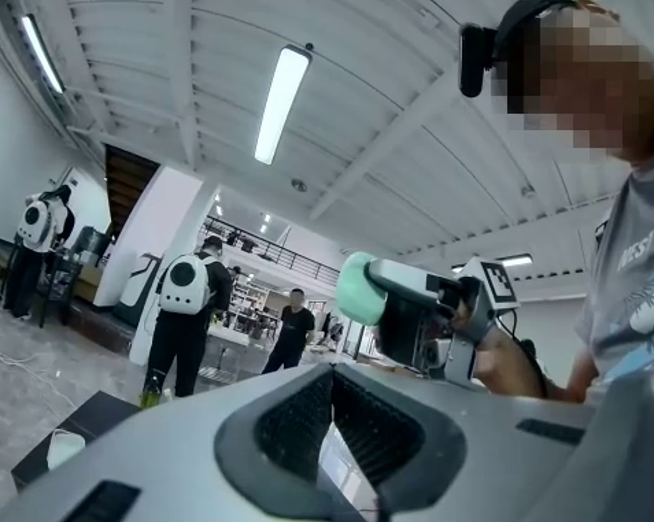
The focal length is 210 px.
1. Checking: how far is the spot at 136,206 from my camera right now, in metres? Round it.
about 2.31 metres
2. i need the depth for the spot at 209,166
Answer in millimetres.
about 2658 millimetres
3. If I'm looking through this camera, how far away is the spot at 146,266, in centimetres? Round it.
about 247 centimetres
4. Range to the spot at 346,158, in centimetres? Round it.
about 207 centimetres
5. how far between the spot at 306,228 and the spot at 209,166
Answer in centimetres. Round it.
about 174 centimetres
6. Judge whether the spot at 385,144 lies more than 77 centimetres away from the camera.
yes
